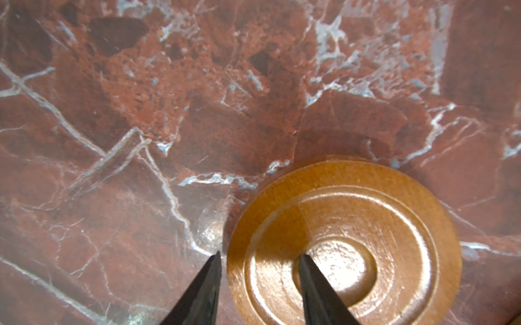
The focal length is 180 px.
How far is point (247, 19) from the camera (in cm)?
7.7
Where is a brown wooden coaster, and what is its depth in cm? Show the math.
Location: (350, 212)
Edge pixels: (230, 241), (458, 241)
Size in pixels = 458 - 230 = 228 px
Actual size: about 10.0 cm
Depth = focal length * actual size / size in pixels = 180 * 10.0 / 228 = 7.9 cm
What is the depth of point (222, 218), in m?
0.099
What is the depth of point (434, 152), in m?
0.083
